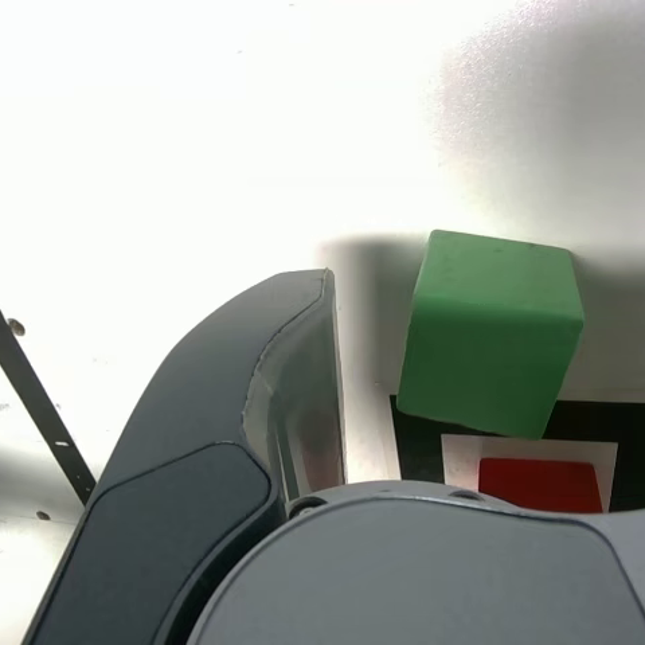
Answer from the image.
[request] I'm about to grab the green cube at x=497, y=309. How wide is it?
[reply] about 3.9 centimetres
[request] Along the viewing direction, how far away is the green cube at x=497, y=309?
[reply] about 12.6 centimetres
